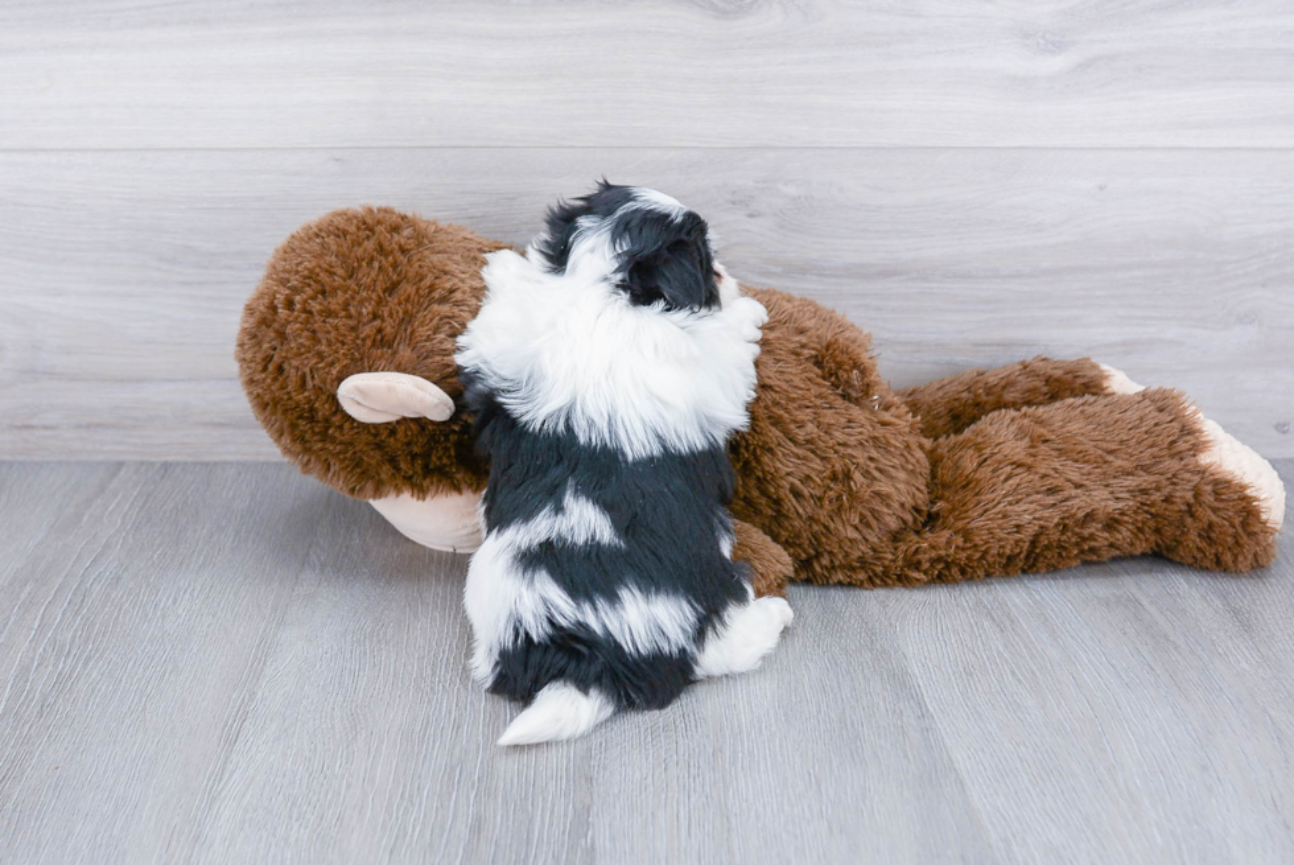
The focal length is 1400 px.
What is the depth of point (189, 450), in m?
0.948
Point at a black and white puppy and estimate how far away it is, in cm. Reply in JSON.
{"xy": [610, 466], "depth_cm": 68.8}
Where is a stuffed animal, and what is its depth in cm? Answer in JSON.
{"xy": [799, 437], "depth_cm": 75.8}
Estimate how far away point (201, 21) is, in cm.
82.3
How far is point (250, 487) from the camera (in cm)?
91.6
